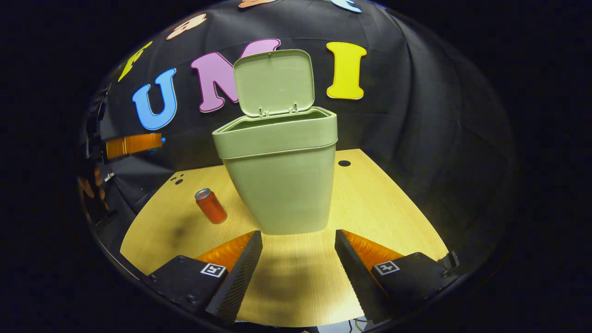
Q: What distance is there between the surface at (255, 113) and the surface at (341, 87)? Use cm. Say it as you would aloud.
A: thirty-six centimetres
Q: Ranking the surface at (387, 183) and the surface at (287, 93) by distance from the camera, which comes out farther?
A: the surface at (387, 183)
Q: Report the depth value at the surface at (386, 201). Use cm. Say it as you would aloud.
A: thirty-eight centimetres
